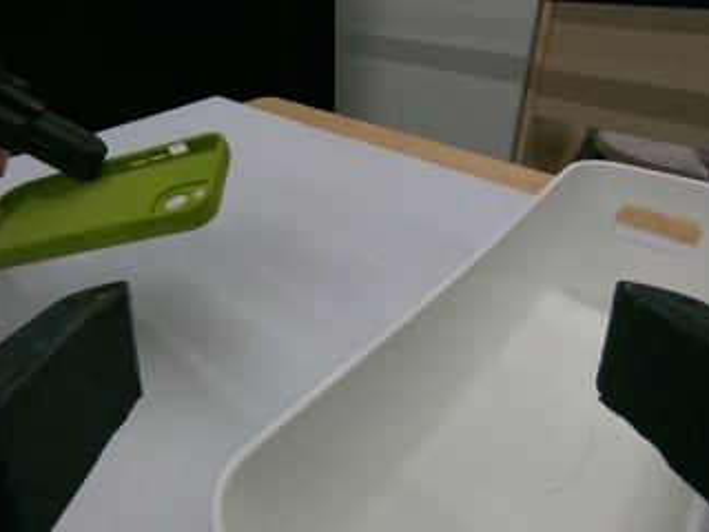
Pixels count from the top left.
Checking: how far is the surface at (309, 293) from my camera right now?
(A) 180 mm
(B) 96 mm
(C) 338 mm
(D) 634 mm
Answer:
(C)
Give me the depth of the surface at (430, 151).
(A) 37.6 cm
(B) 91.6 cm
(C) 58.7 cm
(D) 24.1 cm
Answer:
(C)
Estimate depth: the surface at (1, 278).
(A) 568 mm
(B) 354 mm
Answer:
(B)
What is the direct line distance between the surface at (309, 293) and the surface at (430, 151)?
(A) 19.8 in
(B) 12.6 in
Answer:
(B)
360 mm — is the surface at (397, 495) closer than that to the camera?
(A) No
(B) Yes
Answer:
(B)
